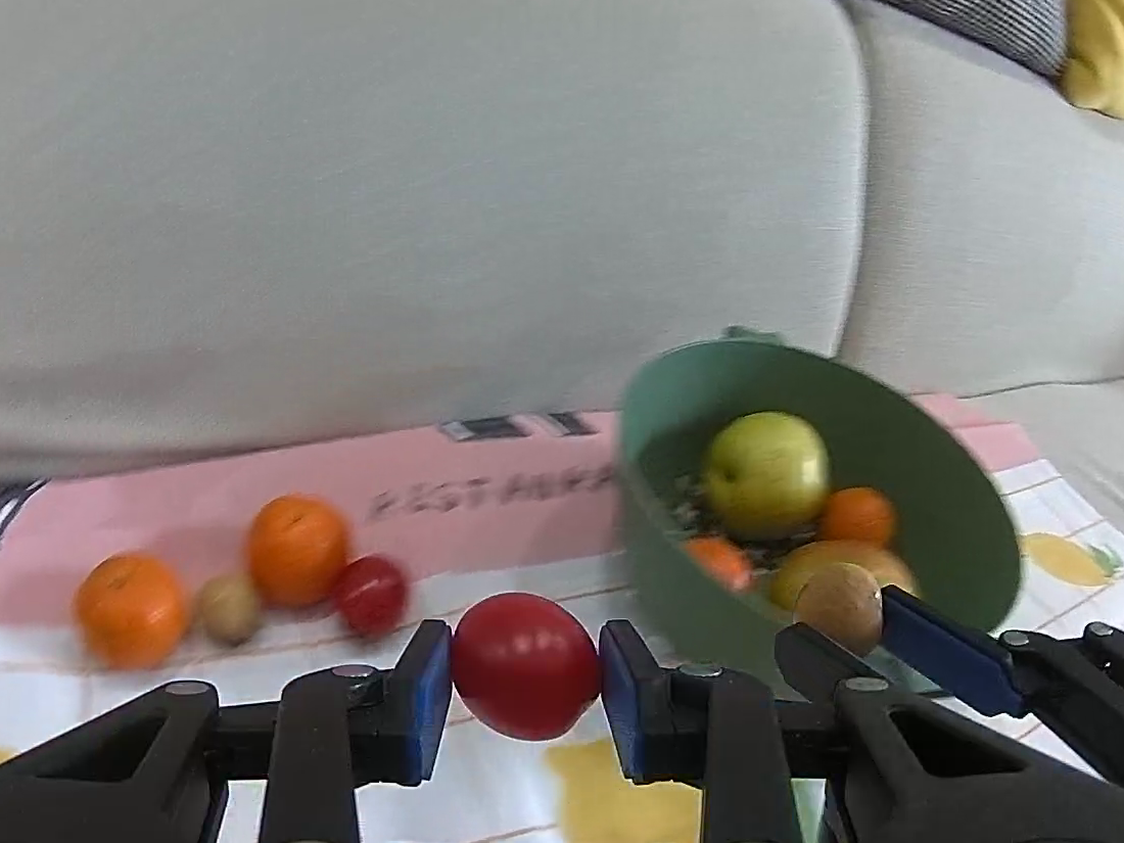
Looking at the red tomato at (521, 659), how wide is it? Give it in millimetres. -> 29 mm
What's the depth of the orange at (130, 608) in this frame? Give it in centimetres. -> 25.6 cm
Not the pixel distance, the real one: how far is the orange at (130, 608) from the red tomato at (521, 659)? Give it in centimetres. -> 19.5 cm
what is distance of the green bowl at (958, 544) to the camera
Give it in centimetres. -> 32.9 cm
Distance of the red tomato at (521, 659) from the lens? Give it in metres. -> 0.136 m
